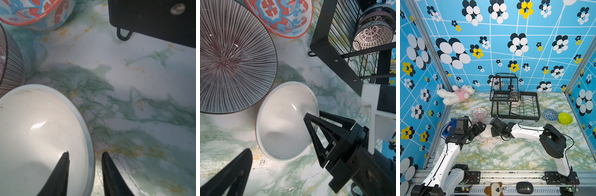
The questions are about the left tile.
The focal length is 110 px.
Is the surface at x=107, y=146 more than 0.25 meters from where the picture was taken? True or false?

false

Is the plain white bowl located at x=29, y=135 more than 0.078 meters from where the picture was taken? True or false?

true

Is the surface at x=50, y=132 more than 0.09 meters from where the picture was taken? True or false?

true

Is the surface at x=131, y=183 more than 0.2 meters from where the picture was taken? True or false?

false

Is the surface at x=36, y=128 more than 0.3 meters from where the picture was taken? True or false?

false

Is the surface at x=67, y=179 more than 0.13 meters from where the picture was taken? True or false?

false

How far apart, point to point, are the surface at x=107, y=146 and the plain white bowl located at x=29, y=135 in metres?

0.099

